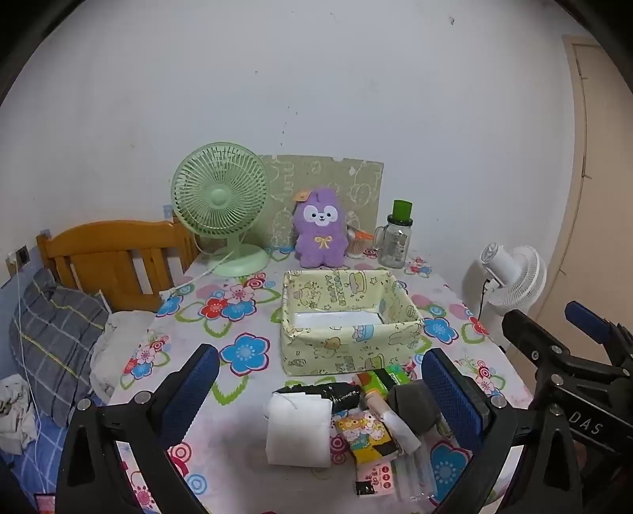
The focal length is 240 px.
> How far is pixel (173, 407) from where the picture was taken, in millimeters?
Around 64 millimeters.
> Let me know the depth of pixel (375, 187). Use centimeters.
69 centimeters or so.
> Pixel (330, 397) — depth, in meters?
The depth is 0.29 meters.
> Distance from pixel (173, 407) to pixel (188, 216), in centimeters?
Roughly 49 centimeters.
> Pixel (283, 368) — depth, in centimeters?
It's roughly 35 centimeters from the lens.
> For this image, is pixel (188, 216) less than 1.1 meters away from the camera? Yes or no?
yes
